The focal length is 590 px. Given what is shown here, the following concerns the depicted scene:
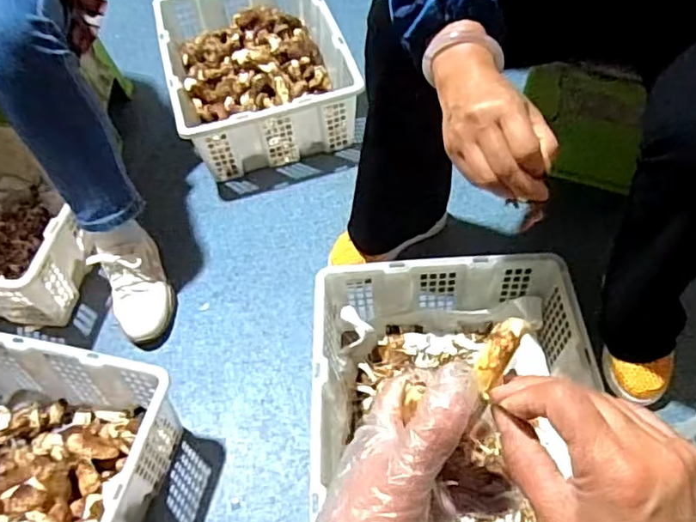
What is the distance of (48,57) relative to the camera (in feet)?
2.602

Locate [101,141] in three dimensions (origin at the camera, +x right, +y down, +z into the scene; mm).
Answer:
(-365, -178, 876)

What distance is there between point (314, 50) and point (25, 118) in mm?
691

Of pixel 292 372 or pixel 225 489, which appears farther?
pixel 292 372

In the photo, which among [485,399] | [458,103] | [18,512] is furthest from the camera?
[18,512]

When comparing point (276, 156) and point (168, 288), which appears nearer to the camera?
point (168, 288)

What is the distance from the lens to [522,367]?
885 millimetres

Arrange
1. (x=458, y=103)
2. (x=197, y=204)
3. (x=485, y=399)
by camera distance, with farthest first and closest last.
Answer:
(x=197, y=204) > (x=458, y=103) > (x=485, y=399)

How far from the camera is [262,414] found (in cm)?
91.6

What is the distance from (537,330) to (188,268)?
2.157 ft

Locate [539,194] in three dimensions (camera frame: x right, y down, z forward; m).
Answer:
(0.157, -0.055, 0.483)

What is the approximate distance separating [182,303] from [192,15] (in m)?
0.712

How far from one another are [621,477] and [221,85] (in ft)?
3.804

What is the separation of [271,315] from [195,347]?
137mm

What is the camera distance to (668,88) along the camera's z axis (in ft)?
1.957

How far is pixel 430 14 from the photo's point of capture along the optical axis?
55.6cm

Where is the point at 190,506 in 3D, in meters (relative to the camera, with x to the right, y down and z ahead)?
(-0.226, 0.352, 0.847)

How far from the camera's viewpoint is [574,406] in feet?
0.929

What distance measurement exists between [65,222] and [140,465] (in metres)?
0.433

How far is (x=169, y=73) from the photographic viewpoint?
1170 mm

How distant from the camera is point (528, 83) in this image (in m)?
0.945

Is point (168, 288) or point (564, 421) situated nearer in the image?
point (564, 421)

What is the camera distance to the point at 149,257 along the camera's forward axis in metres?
1.029
